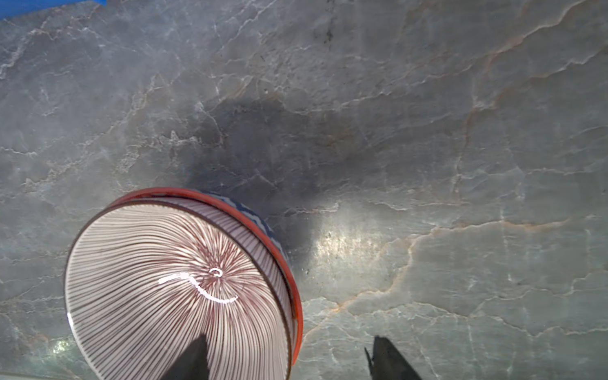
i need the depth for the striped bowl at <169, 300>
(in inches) about 6.2 in
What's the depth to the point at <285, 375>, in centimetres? about 11.4 cm
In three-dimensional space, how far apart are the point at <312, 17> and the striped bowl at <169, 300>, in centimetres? about 16.9 cm
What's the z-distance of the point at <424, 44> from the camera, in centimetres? about 14.6 cm
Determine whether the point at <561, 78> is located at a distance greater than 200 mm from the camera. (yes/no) no
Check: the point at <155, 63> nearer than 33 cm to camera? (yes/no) yes
